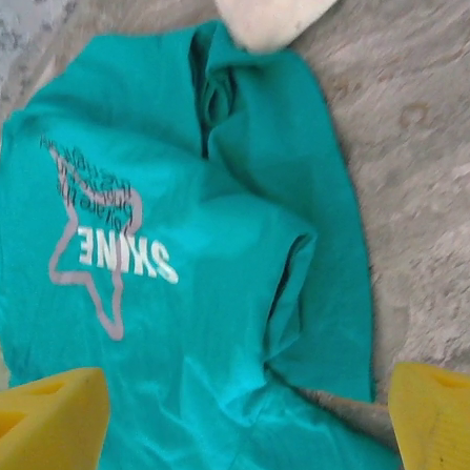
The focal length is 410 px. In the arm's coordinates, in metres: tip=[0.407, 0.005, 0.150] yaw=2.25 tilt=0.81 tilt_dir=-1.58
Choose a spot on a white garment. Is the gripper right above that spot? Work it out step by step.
White garment: pixel (267, 11)
Spot straight below the gripper: (421, 306)
Gap right in the picture ≈ -0.069 m
Gap up in the picture ≈ 0.160 m
Picture right, in the arm's axes = (cos(yaw), sin(yaw)) = (cos(2.25), sin(2.25)) = (-0.628, 0.778)
Picture up, in the arm's axes = (-sin(yaw), cos(yaw)) = (-0.778, -0.628)
Move = gap right * picture right + gap up * picture up = -0.069 * (-0.628, 0.778) + 0.160 * (-0.778, -0.628) = (-0.081, -0.154) m
Target = tip + move = (0.407, 0.005) + (-0.081, -0.154) = (0.326, -0.149) m
Length of the move = sqrt((-0.081)^2 + (-0.154)^2) = 0.174 m
Lined up (within 0.02 m)? 0.174 >= 0.02, so no
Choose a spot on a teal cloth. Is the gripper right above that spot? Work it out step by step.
Teal cloth: pixel (166, 240)
Spot straight below the gripper: (421, 306)
Gap right in the picture ≈ -0.157 m
Gap up in the picture ≈ 0.035 m
Picture right, in the arm's axes = (cos(yaw), sin(yaw)) = (cos(2.25), sin(2.25)) = (-0.628, 0.778)
Picture up, in the arm's axes = (-sin(yaw), cos(yaw)) = (-0.778, -0.628)
Move = gap right * picture right + gap up * picture up = -0.157 * (-0.628, 0.778) + 0.035 * (-0.778, -0.628) = (0.071, -0.144) m
Target = tip + move = (0.407, 0.005) + (0.071, -0.144) = (0.478, -0.139) m
Length of the move = sqrt(0.071^2 + (-0.144)^2) = 0.161 m
Lined up (within 0.02 m)? 0.161 >= 0.02, so no
